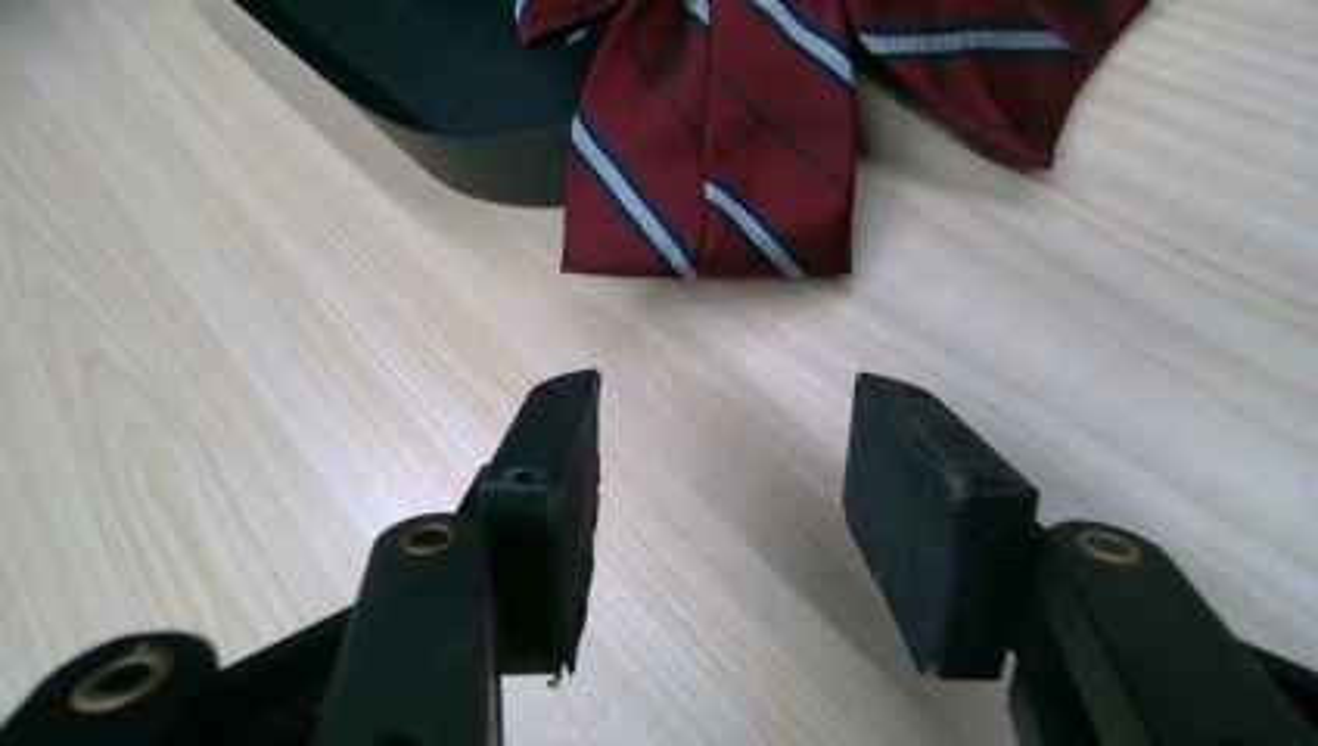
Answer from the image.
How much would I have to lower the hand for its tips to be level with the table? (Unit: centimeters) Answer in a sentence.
The tool tip's height over the table is 4 centimetres.
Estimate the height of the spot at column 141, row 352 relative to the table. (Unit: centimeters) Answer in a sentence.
The spot at column 141, row 352 is 0 centimetres above the table.
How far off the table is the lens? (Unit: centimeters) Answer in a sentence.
The camera is 14 centimetres above the table.
